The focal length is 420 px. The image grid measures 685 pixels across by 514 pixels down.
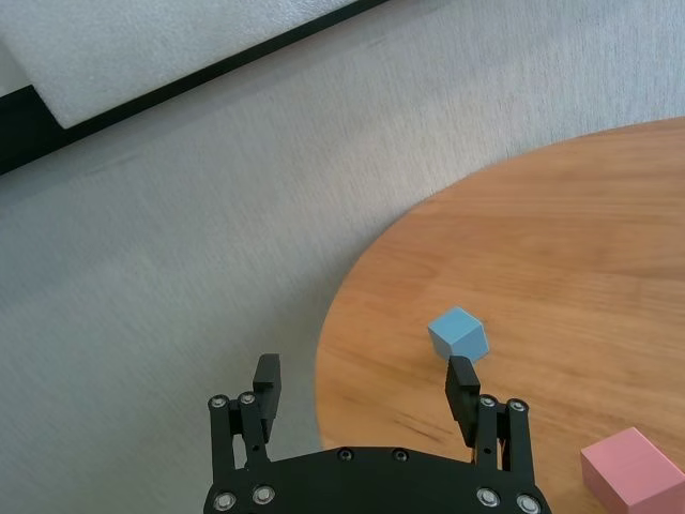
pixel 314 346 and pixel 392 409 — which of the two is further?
pixel 314 346

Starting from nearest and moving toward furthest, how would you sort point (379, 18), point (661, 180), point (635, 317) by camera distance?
point (635, 317) < point (661, 180) < point (379, 18)

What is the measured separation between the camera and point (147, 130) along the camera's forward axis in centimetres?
42.6

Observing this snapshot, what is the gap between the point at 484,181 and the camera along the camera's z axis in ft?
1.786

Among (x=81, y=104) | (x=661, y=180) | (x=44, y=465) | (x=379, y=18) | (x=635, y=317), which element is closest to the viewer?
(x=635, y=317)

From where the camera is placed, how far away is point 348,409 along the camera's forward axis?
324mm

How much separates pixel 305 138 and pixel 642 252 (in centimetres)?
34.8

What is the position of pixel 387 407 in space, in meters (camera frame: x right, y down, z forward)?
(0.037, 0.108, 0.311)

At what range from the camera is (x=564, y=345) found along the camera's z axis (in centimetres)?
30.0

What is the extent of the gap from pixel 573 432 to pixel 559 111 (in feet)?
1.614

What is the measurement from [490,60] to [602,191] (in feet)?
0.712

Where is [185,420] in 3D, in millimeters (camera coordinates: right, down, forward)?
(-207, 217, 569)

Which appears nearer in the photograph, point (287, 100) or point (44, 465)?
point (287, 100)

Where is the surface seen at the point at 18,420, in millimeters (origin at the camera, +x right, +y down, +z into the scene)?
(-375, 187, 490)

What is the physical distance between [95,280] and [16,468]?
26.5cm

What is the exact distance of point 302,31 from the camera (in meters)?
0.410

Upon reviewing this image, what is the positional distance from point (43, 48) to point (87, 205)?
0.150 metres

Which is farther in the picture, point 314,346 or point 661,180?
point 314,346

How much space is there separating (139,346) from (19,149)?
249 millimetres

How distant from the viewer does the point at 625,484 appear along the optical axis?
19.1 cm

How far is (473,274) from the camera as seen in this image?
40.2cm

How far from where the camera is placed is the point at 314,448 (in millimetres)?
670

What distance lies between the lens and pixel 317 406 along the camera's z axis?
1.106 ft
